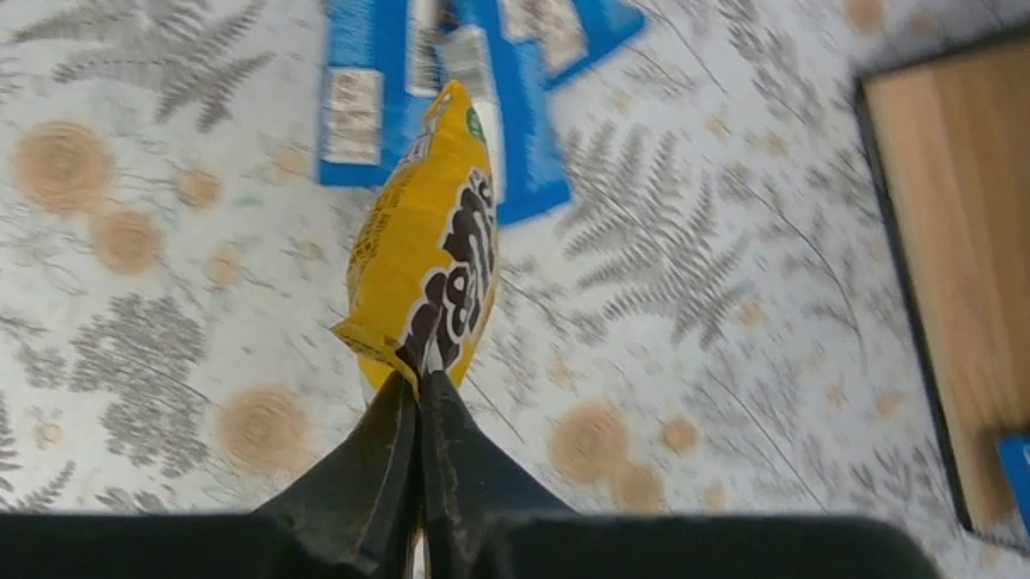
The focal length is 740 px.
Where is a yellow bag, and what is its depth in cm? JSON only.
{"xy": [424, 252], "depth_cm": 14.4}
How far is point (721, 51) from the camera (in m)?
0.402
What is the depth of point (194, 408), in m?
0.338
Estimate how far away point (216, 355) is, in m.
0.340
